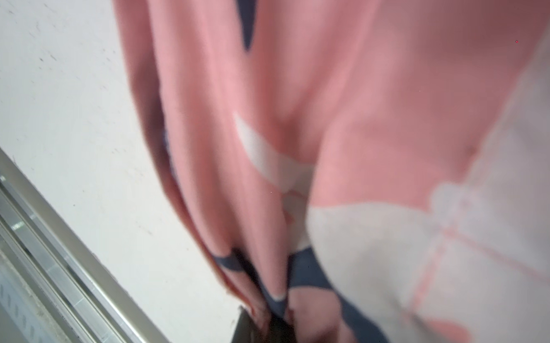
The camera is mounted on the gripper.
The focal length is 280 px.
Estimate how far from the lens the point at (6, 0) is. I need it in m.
0.112 metres
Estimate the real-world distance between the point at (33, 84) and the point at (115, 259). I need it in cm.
8.6 centimetres
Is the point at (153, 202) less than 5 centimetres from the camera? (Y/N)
N
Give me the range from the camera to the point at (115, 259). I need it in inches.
5.2 inches
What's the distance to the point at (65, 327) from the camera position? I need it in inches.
6.8 inches
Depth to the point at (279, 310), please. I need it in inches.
3.6 inches
